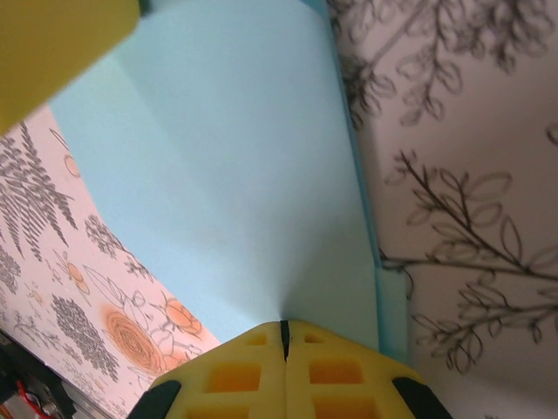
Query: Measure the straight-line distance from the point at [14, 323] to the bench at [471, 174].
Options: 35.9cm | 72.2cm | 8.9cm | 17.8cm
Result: 35.9cm
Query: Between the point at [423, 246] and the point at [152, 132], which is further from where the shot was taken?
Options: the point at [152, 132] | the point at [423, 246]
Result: the point at [152, 132]
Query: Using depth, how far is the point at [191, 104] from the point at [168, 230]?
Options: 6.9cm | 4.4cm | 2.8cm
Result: 4.4cm
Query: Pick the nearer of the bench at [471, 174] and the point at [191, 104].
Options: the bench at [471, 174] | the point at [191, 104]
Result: the bench at [471, 174]
